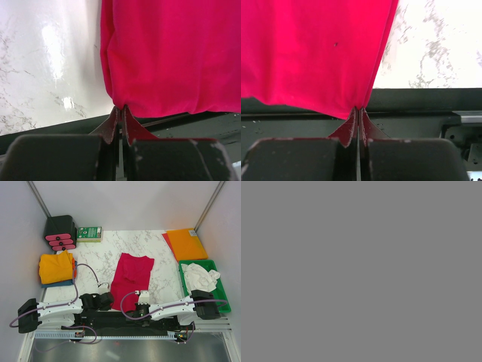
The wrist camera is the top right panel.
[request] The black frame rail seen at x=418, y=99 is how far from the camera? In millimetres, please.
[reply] 196 millimetres.
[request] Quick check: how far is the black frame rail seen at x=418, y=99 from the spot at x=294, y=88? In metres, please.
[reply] 0.156 metres.
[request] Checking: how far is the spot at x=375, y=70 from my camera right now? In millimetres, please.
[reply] 171 millimetres.
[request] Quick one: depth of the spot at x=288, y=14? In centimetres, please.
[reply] 15.5 centimetres.
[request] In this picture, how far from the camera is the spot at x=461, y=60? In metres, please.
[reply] 0.187 metres.
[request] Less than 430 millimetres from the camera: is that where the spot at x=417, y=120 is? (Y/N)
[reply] Y.
